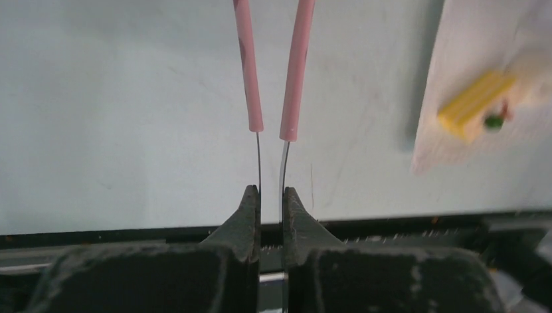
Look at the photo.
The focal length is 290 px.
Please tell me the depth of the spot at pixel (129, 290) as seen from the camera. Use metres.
0.03
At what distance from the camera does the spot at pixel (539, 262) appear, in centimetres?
43
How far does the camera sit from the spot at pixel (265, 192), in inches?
11
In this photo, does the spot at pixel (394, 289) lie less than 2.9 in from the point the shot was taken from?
Yep.
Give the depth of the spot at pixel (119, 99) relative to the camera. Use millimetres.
193
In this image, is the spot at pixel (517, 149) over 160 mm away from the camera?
Yep.
